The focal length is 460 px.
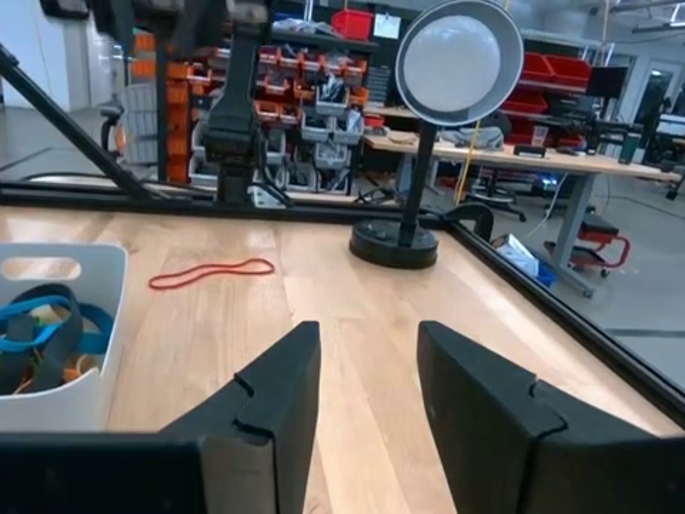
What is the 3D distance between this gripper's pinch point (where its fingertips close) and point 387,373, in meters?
0.302

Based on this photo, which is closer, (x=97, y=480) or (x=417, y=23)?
(x=97, y=480)

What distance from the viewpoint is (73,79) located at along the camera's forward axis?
15.182ft

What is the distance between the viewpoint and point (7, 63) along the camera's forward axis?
597 millimetres

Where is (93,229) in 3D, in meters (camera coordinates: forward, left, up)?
(0.617, 0.340, 0.038)

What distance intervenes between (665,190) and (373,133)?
482.0 cm

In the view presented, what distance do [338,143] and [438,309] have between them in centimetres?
187.1

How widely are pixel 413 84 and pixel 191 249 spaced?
33.3 centimetres

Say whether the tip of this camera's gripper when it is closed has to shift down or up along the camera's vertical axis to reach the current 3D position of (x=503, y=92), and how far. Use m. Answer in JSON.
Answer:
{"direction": "up", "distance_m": 0.186}

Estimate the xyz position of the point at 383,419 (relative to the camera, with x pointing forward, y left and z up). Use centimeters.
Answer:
(34.5, -3.0, -12.0)

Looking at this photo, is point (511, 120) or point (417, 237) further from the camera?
point (511, 120)

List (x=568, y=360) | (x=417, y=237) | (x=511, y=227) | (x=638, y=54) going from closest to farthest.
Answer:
(x=568, y=360), (x=417, y=237), (x=511, y=227), (x=638, y=54)

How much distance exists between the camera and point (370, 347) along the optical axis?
1.422 feet

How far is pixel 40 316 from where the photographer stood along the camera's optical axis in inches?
12.73

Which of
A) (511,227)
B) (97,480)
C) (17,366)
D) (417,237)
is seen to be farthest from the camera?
(511,227)

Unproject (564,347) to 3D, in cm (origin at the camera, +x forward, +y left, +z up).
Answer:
(48.0, -22.5, -9.2)

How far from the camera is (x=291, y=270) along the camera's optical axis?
574mm

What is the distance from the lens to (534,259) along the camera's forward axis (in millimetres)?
2533

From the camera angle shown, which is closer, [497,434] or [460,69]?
[497,434]

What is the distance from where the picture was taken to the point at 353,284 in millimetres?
557

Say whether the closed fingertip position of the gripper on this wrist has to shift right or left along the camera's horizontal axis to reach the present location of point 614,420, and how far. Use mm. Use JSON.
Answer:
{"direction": "right", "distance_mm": 31}

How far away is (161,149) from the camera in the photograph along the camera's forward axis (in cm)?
245.2

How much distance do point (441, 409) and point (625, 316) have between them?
2.807 m

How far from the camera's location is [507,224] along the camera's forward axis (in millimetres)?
3435

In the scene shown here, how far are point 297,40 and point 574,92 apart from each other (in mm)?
2720

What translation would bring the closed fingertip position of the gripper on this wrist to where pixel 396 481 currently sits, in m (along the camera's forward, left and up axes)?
(0.182, -0.028, -0.122)

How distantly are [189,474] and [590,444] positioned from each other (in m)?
0.042
